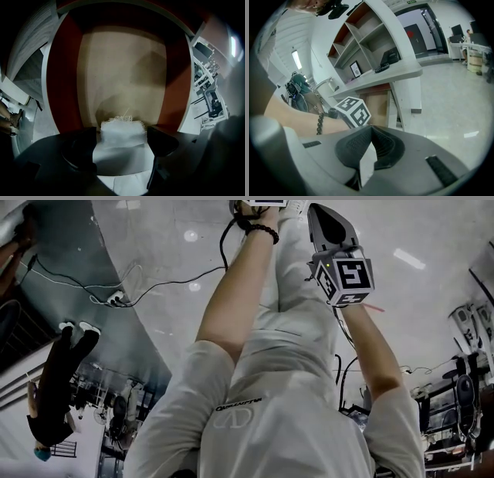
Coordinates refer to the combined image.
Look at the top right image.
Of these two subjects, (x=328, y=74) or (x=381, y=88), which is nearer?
(x=381, y=88)

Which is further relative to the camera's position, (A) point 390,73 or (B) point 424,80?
(B) point 424,80

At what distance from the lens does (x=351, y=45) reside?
0.457 m

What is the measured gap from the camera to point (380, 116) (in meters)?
0.264

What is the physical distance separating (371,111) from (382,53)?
1.669 ft

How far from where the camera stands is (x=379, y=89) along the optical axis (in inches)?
8.48

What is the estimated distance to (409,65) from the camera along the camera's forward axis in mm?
130

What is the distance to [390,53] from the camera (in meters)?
0.337

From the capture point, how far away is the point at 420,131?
1.566ft

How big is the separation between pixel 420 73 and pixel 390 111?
0.468ft

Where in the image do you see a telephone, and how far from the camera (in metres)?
[388, 58], 0.315 metres

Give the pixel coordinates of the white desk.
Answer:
[379, 74]

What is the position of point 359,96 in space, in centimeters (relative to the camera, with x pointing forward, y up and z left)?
(32.0, -0.1, 6.9)

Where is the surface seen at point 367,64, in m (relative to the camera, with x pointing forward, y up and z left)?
(0.606, 0.365, 0.046)

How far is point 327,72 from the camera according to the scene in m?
1.236

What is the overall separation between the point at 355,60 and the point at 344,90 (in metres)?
0.552

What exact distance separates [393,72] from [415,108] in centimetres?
71.4

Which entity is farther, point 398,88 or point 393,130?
point 398,88

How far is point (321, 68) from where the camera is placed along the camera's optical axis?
50.60 inches
